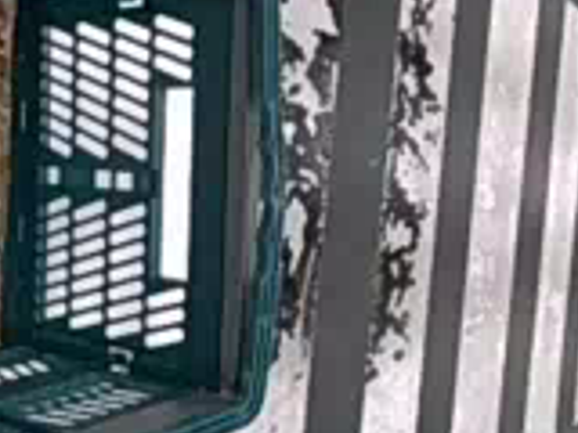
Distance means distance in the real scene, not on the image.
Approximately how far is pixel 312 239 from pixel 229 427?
1.751m

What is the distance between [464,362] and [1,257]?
9.295 ft

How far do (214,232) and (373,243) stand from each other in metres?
2.036

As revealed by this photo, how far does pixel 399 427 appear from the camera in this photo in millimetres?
2624

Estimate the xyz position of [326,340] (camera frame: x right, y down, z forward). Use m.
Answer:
(0.103, 0.344, 2.174)

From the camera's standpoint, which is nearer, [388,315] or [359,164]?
[359,164]

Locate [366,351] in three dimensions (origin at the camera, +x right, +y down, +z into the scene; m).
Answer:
(0.233, 0.409, 2.382)

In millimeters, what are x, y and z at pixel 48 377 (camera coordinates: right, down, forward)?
(-110, 74, 357)

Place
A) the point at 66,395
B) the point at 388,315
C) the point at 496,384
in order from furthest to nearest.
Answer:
the point at 496,384 > the point at 388,315 > the point at 66,395

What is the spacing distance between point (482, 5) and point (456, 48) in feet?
0.908

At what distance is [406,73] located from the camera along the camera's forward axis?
243.7 centimetres

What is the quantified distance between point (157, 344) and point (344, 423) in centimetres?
203.0

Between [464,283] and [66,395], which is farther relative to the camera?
[464,283]

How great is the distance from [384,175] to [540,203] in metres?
1.586

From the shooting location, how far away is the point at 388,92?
2357 mm

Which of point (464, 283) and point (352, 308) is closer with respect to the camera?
point (352, 308)

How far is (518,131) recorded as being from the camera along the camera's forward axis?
3350 mm

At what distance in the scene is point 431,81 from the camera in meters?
2.590

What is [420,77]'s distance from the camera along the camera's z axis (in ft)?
8.269

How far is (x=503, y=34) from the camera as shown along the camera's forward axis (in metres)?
3.119

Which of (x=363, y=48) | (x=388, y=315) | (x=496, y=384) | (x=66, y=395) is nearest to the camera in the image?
(x=66, y=395)

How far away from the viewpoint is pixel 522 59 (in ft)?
10.836

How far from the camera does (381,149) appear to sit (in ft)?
7.693
